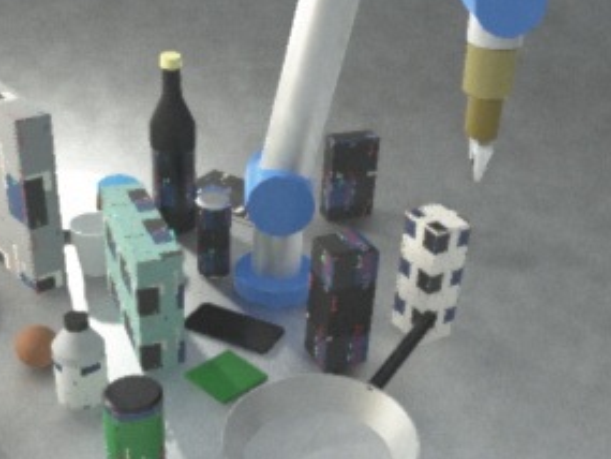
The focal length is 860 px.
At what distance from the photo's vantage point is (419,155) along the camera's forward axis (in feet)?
6.136

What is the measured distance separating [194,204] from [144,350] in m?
0.401

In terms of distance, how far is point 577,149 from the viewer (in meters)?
1.965

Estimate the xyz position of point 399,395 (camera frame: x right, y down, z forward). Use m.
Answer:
(0.130, 0.229, 1.165)

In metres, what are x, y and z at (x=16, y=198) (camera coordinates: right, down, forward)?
(-0.412, -0.042, 1.273)

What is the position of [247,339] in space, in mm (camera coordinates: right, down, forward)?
(-83, 160, 1244)

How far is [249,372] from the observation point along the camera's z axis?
1.182 meters

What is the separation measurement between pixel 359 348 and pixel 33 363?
0.436 meters

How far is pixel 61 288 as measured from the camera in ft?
4.417

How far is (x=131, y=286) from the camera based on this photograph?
1.150 m

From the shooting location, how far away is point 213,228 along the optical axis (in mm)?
1342

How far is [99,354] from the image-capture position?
106.8cm

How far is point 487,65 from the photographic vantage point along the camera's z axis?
1.190 m

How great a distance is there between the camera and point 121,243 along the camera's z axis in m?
1.175
